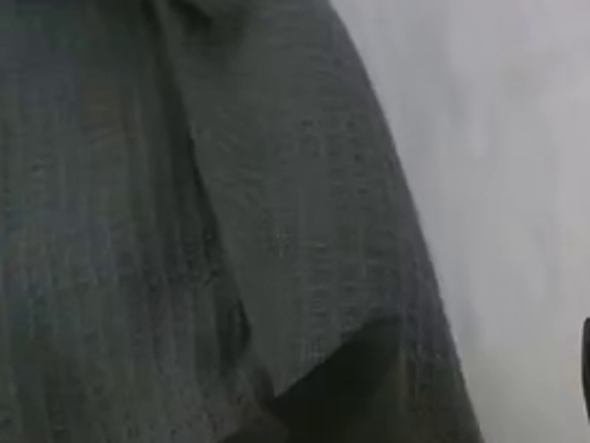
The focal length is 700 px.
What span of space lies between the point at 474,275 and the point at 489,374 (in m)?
0.022

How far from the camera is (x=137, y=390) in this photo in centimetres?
14.6

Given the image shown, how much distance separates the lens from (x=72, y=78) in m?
0.183

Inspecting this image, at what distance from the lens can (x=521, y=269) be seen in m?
0.148

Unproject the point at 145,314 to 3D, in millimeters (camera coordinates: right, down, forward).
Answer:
(-30, 19, 153)

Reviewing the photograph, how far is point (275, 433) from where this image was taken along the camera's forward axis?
0.070 metres

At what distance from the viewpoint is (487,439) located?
0.439ft

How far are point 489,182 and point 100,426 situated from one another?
0.096m

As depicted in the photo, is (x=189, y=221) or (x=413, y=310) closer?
(x=413, y=310)

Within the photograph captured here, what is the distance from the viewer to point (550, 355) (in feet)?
0.457

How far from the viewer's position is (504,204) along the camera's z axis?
155 millimetres

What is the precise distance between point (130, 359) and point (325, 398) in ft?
0.264

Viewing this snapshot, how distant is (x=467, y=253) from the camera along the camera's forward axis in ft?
0.495

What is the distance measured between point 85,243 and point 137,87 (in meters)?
0.041

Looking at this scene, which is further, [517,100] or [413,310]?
[517,100]

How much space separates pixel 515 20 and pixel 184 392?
0.399ft

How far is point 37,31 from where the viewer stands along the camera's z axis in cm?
19.0

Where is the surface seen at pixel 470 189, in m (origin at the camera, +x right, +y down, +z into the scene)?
(0.040, -0.008, 0.158)

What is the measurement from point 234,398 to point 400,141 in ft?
0.226

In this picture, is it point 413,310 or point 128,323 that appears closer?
point 413,310

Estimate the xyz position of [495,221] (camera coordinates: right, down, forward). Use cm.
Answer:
(4.5, 0.0, 15.4)
